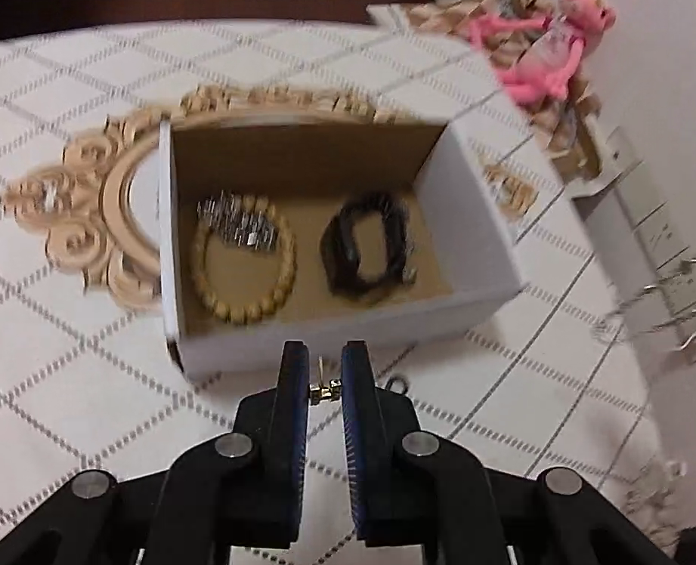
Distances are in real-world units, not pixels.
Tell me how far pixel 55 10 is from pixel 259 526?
1400 millimetres

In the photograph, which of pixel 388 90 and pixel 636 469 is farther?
pixel 388 90

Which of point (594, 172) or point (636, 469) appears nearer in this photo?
point (636, 469)

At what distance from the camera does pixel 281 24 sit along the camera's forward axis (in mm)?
390

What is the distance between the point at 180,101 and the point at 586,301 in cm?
35.4

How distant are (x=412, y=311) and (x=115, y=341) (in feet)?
0.533

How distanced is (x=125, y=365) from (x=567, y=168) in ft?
2.554

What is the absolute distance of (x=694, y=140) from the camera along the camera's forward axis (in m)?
0.573

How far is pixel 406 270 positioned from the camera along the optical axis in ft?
0.980

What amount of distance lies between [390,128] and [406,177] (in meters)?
0.056

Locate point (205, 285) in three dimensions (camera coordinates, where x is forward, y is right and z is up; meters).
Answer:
(0.258, -0.081, -0.003)

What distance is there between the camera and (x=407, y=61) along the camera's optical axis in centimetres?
41.0

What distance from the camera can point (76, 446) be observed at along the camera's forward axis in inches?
8.08

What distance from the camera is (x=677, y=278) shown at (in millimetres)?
653

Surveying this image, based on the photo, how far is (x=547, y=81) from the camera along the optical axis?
67.9 centimetres

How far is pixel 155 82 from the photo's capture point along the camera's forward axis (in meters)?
0.322

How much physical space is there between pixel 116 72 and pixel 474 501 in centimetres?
38.6

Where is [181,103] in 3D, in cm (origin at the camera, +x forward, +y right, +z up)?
(32.0, -12.7, 13.5)

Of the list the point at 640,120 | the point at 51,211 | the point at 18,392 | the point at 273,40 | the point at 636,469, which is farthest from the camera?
the point at 640,120

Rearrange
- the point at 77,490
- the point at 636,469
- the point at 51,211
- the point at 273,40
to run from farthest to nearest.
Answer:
the point at 273,40
the point at 636,469
the point at 51,211
the point at 77,490

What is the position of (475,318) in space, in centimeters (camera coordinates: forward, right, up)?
(26.4, 7.5, -2.2)

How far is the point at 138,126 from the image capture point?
11.87 inches

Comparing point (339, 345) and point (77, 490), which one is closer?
point (77, 490)
